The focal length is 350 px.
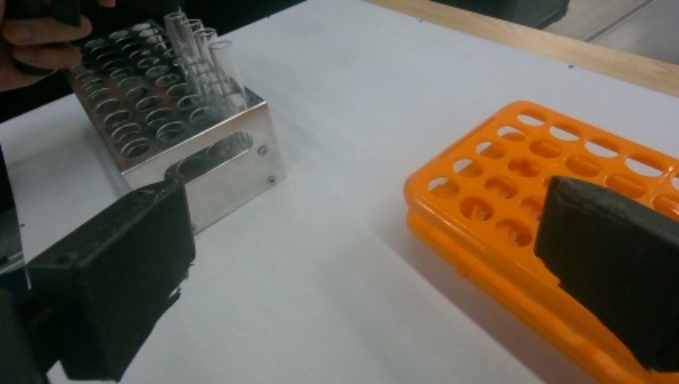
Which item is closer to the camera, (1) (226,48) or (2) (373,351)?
(2) (373,351)

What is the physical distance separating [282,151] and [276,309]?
150 millimetres

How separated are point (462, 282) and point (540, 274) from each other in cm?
5.9

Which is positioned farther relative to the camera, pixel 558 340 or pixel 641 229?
pixel 558 340

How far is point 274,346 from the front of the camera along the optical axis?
0.198 metres

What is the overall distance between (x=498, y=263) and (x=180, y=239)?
0.148 m

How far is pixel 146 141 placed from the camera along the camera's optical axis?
22.1 cm

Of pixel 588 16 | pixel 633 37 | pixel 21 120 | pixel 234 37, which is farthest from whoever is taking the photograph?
pixel 588 16

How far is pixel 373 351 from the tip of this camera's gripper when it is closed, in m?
0.113

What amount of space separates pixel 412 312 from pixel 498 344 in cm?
4.8

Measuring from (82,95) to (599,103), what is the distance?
1.439 ft

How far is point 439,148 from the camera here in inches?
11.59

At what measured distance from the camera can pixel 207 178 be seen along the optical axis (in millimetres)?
241

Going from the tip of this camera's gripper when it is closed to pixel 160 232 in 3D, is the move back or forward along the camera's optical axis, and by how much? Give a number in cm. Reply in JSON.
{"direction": "back", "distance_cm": 4.3}

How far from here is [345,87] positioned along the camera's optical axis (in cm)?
37.6

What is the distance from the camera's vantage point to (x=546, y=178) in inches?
7.72

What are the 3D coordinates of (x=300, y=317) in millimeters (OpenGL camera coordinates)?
(-23, -75, -208)

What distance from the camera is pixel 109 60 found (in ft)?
1.024

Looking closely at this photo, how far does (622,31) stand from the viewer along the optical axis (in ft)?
5.752

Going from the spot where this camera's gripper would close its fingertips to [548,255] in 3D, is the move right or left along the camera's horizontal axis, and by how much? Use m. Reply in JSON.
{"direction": "right", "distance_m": 0.042}

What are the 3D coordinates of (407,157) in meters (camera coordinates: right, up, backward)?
(0.057, 0.029, -0.292)

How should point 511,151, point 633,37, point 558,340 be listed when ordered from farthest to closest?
1. point 633,37
2. point 511,151
3. point 558,340

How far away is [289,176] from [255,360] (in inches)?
5.73

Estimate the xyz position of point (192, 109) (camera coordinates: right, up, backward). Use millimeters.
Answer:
(-101, 57, -240)

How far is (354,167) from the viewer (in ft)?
0.956

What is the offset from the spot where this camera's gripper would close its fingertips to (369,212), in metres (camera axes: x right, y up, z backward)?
(0.013, -0.008, -0.145)

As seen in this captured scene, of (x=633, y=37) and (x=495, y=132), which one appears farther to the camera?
(x=633, y=37)
